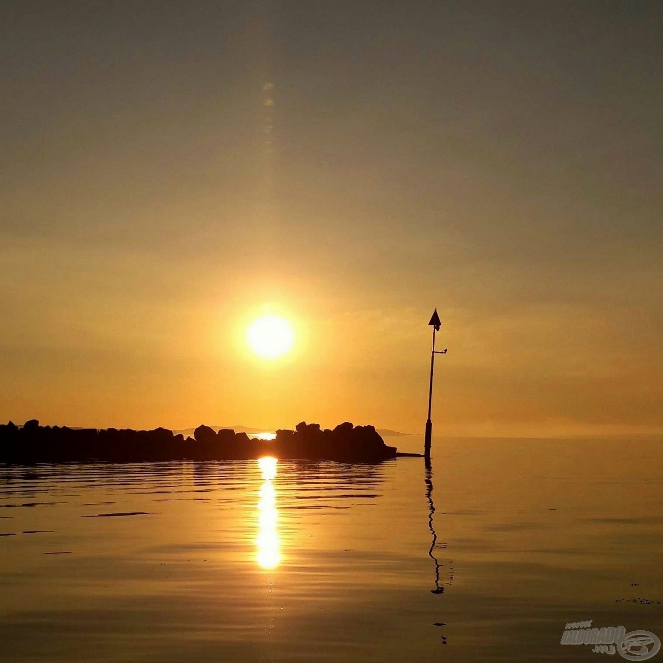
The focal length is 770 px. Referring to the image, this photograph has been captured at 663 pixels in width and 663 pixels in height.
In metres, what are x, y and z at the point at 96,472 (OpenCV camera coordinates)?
(-14.91, 8.94, 49.25)

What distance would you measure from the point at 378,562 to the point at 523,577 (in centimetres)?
315

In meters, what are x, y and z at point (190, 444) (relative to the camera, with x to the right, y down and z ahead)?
(-13.54, 10.85, 74.38)

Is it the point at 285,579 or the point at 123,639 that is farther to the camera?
the point at 285,579

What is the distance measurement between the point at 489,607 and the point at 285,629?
366cm

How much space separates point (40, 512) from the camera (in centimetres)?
2641

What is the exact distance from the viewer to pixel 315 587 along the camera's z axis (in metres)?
14.3

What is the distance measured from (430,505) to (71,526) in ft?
45.0

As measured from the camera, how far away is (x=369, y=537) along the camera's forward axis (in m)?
20.8

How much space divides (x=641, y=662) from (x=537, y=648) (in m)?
1.34

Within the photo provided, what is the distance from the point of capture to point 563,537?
71.5ft

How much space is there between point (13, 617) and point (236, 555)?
6.18 meters

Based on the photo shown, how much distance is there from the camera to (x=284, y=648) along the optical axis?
10.5 metres

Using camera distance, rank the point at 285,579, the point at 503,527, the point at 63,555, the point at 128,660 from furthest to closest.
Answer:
the point at 503,527
the point at 63,555
the point at 285,579
the point at 128,660

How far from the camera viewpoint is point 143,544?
1945 centimetres

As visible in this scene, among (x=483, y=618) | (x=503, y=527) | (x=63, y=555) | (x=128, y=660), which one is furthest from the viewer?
(x=503, y=527)

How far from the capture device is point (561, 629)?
38.2ft

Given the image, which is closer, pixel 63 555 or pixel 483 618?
pixel 483 618

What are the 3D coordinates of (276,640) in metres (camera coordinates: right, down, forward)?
(-0.77, 4.33, 10.87)

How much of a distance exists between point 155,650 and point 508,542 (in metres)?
12.4

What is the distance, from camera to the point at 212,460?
68.1 metres

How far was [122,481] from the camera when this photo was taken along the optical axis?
4144 cm

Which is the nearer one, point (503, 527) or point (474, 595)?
point (474, 595)
